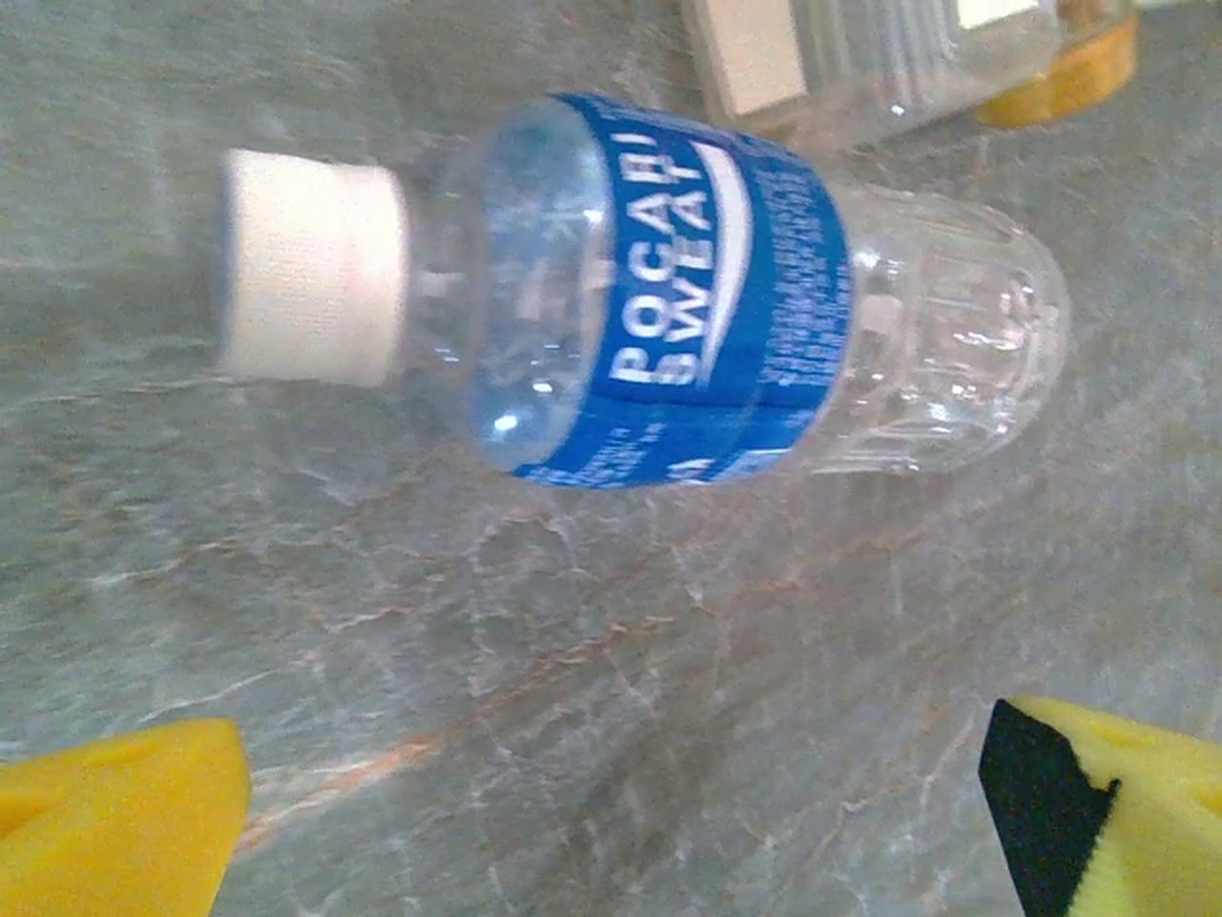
Which horizontal direction in the frame leads the white cap at x=312, y=297 to the Pocari Sweat bottle?

Right.

In terms of width, is the white cap at x=312, y=297 larger than 1.2 cm? Return a boolean.

True

